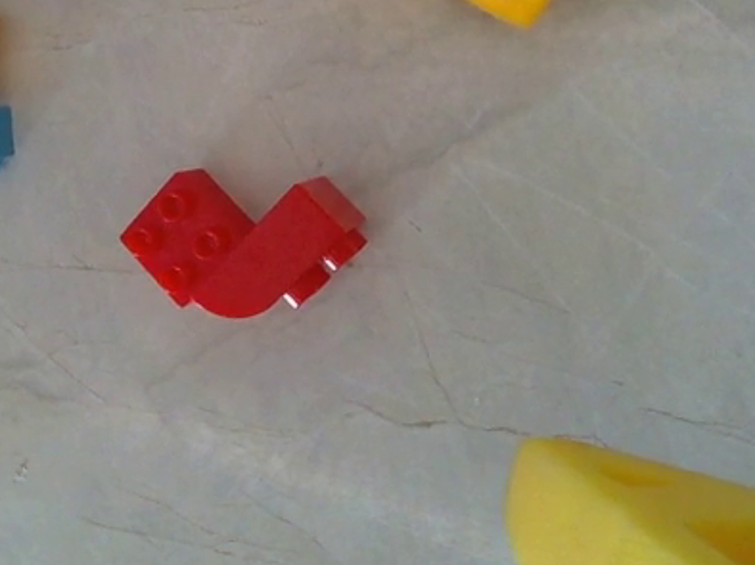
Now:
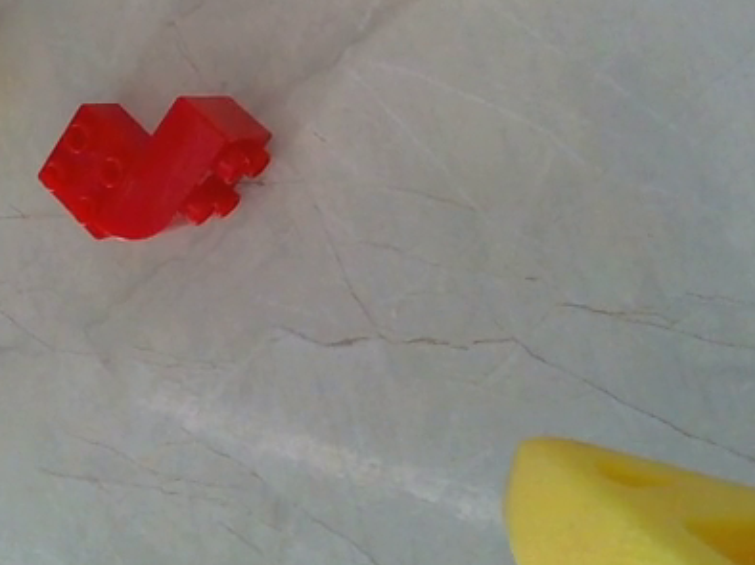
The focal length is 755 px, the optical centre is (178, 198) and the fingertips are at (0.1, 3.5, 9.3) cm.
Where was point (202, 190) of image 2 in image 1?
[306, 275]
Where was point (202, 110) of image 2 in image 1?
[318, 199]
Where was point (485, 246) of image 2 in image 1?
[575, 348]
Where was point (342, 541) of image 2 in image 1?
out of view
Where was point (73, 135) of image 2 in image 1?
[166, 202]
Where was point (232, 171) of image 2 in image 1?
[339, 259]
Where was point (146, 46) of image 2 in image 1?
[239, 116]
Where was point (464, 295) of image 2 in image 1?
[549, 392]
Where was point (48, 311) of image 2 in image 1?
[107, 364]
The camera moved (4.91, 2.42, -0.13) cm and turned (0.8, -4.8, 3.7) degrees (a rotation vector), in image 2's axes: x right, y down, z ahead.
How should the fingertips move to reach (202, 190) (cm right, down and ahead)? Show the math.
Same point in image 1: (306, 275)
Lens distortion: small
Without the rotation = (306, 275) rotated by (-0.8, 4.8, -3.7) degrees = (378, 277)
Disparity in x = 378 - 202 = 176 px
Pixels from centre = 378 - 178 = 200 px
Depth = (focal length * move right - pixels from centre * move ahead) / disparity = (755 * 4.91 - 200 * (-0.13)) / 176 = (3707.05 - (-26)) / 176 = 3733.05 / 176 = 21.2 cm
Right of the camera = (x - centre x) * depth / focal length = (202 - 178) * 21.2 / 755 = 0.7 cm
Down from the camera = (y - centre y) * depth / focal length = (190 - 198) * 21.2 / 755 = -0.2 cm
From the fingertips = (right, down, depth) - fingertips = (0.7, -0.2, 21.2) - (0.1, 3.5, 9.3) = (0.6, -3.7, 11.9) cm
If I closed now, would that point be between the fingertips? no
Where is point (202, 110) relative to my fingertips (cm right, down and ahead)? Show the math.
Same point in image 1: (318, 199)
Lens distortion: small
Without the rotation = (318, 199) rotated by (-0.8, 4.8, -3.7) degrees = (385, 198)
Disparity in x = 385 - 202 = 183 px
Pixels from centre = 385 - 178 = 207 px
Depth = (focal length * move right - pixels from centre * move ahead) / disparity = (755 * 4.91 - 207 * (-0.13)) / 183 = (3707.05 - (-26.91)) / 183 = 3733.96 / 183 = 20.4 cm
Right of the camera = (x - centre x) * depth / focal length = (202 - 178) * 20.4 / 755 = 0.6 cm
Down from the camera = (y - centre y) * depth / focal length = (110 - 198) * 20.4 / 755 = -2.4 cm
From the fingertips = (right, down, depth) - fingertips = (0.6, -2.4, 20.4) - (0.1, 3.5, 9.3) = (0.5, -5.9, 11.1) cm
If I closed now, would that point be between the fingertips? no
